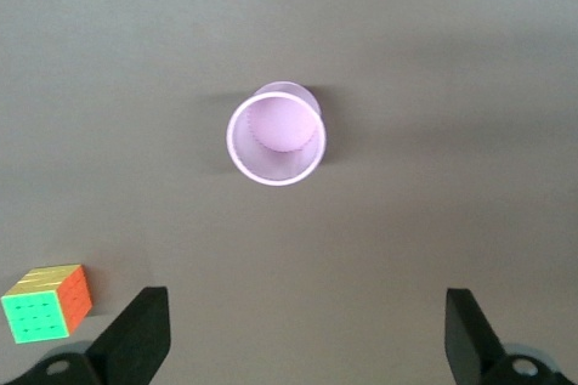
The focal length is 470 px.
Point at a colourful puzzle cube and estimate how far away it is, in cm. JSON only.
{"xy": [49, 303], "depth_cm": 50.9}
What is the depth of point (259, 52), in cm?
51.2
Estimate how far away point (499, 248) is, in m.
0.580
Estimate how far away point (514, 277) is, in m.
0.591
